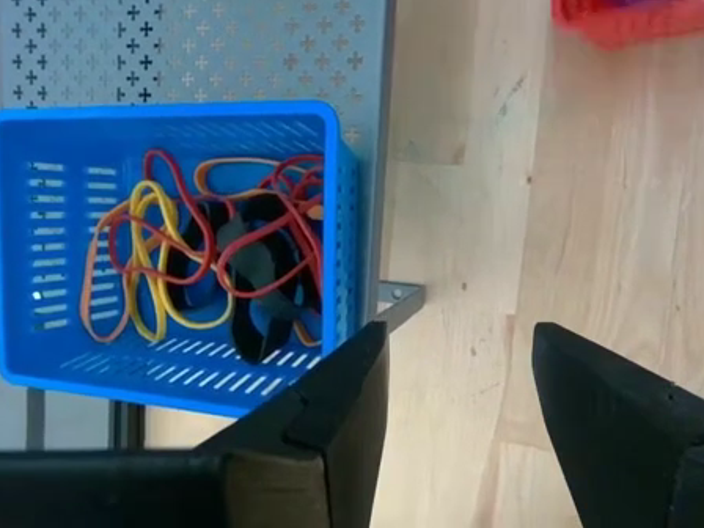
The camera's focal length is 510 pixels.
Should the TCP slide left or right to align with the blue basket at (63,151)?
left
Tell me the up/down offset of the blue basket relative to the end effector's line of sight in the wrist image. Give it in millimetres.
up: 20
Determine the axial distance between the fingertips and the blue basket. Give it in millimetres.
127
